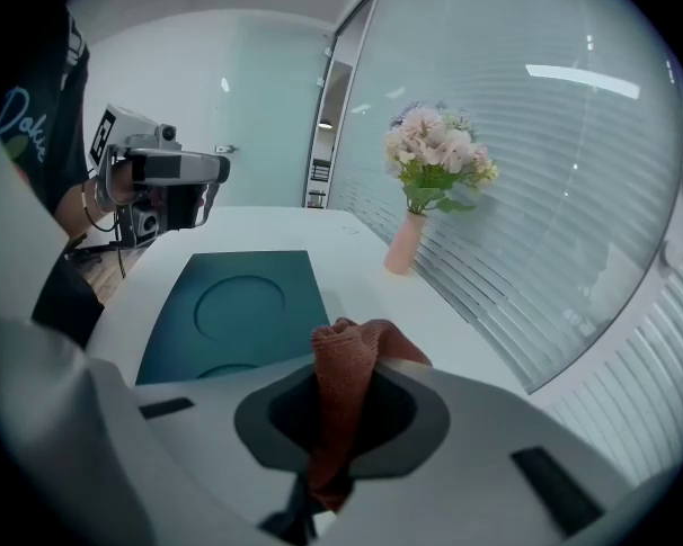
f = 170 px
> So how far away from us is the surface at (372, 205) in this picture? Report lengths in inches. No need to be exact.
Approx. 23 in.
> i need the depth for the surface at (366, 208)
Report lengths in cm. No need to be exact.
Approx. 62 cm.
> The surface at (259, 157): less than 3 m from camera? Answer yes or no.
Yes.
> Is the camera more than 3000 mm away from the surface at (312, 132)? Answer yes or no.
No.
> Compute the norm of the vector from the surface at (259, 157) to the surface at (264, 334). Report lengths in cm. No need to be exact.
Approx. 188 cm.
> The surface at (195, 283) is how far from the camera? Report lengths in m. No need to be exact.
Approx. 0.14 m.
